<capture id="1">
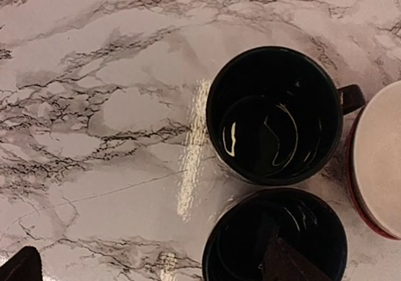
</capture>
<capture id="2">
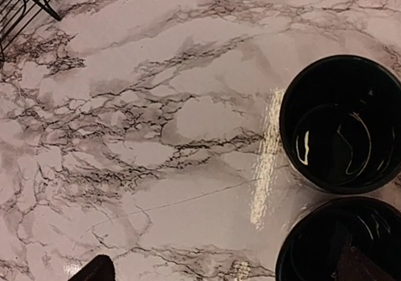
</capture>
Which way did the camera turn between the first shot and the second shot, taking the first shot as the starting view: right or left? Left
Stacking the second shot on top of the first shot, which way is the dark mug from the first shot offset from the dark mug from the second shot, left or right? Left
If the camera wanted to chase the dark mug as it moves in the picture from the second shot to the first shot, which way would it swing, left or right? Left
